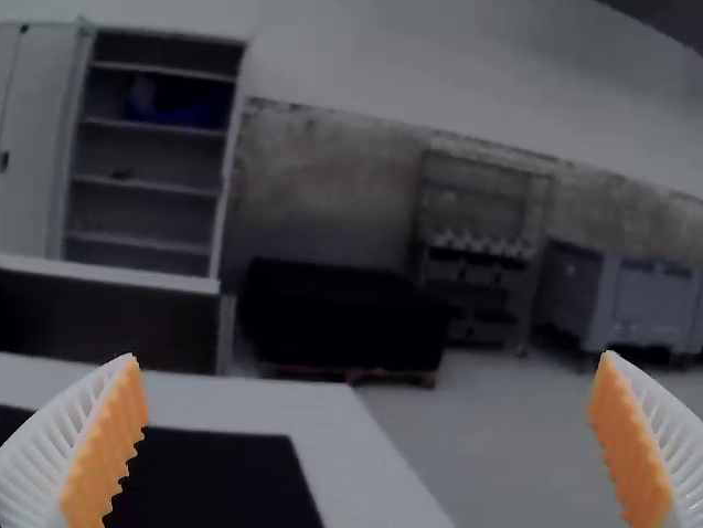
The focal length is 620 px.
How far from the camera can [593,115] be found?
172.24 inches

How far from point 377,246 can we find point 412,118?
0.919 metres

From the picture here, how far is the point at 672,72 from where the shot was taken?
4.476m

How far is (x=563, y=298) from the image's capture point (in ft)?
13.900

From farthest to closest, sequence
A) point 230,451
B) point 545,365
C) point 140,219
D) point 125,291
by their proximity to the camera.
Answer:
point 545,365, point 140,219, point 125,291, point 230,451

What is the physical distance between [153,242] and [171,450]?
9.545 ft

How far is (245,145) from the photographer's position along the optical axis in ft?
12.747

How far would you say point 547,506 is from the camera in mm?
2198

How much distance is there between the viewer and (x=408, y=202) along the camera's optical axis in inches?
165.49

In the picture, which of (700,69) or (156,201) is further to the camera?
(700,69)

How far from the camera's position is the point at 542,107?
4267mm

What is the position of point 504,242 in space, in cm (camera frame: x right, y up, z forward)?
(107.5, 15.3, 418.8)

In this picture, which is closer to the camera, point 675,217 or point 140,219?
point 140,219

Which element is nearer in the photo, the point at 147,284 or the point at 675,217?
the point at 147,284

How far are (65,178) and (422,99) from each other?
241.1 centimetres

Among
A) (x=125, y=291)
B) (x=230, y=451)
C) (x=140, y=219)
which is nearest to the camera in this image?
(x=230, y=451)

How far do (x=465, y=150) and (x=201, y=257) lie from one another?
195.5 centimetres

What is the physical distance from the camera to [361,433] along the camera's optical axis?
3.350ft

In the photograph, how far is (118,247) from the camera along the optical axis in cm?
352.8

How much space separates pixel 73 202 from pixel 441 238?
2448 mm

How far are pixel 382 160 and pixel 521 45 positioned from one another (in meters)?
1.405

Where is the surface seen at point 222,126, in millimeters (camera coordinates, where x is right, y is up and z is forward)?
(-792, 844, 3594)

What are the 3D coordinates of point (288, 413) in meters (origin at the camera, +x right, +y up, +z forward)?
(-0.112, -0.265, 1.057)
